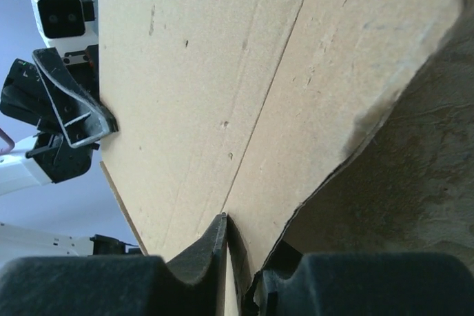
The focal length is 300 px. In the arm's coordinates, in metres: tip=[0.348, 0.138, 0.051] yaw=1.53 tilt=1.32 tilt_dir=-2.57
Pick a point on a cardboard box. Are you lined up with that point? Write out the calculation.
Cardboard box: at (257, 74)
Where the gripper would land, going straight down: (316, 205)
Offset right in the picture ≈ 0.041 m (as if seen from straight overhead; perspective puts the point's pixel left of the landing spot)
Offset up in the picture ≈ 0.053 m
Picture right, in the arm's axes = (cos(yaw), sin(yaw)) = (cos(1.53), sin(1.53)) = (0.041, 0.999)
Picture up, in the arm's axes = (-sin(yaw), cos(yaw)) = (-0.999, 0.041)
Move = offset right * picture right + offset up * picture up = 0.041 * (0.041, 0.999) + 0.053 * (-0.999, 0.041) = (-0.051, 0.043) m
New position = tip + move = (0.348, 0.138) + (-0.051, 0.043) = (0.297, 0.181) m
Distance to move = sqrt((-0.051)^2 + 0.043^2) = 0.067 m
Lined up (within 0.02 m)? 0.067 >= 0.02, so no
